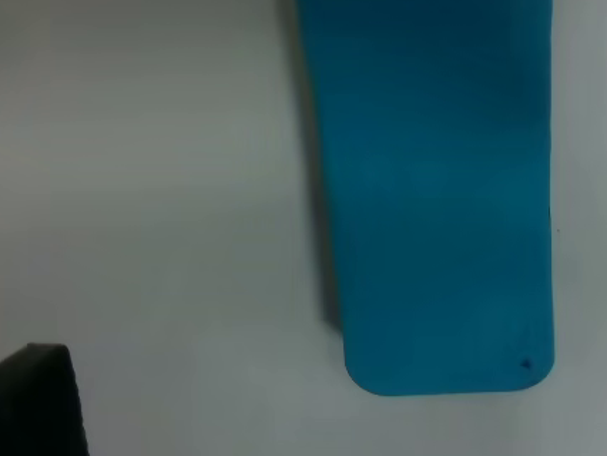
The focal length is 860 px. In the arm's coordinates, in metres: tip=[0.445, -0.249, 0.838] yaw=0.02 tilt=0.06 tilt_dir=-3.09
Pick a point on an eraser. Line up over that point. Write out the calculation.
Eraser: at (428, 151)
Going straight down, the gripper lands at: (451, 213)
Gap right in the image ~ -0.005 m
Gap up in the image ~ 0.015 m
Image right, in the arm's axes = (cos(yaw), sin(yaw)) = (cos(0.02), sin(0.02)) = (1.000, 0.020)
Image up, in the arm's axes = (-sin(yaw), cos(yaw)) = (-0.020, 1.000)
Move = gap right * image right + gap up * image up = -0.005 * (1.000, 0.020) + 0.015 * (-0.020, 1.000) = (-0.005, 0.015) m
Target = tip + move = (0.445, -0.249) + (-0.005, 0.015) = (0.440, -0.234) m
Distance to move = sqrt((-0.005)**2 + 0.015**2) = 0.016 m
Lined up before moving (within 0.02 m)? 0.016 < 0.02, so yes
